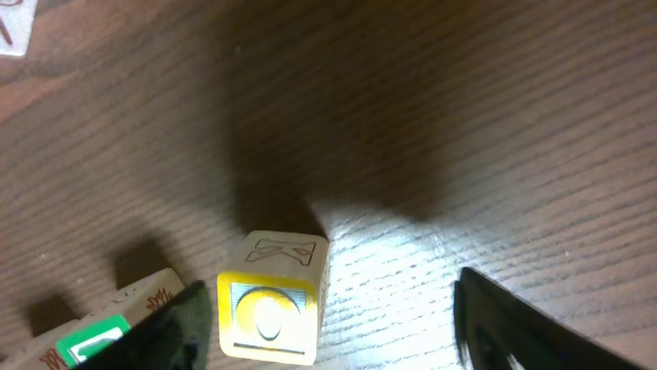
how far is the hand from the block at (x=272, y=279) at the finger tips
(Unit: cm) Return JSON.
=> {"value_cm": 1.7}
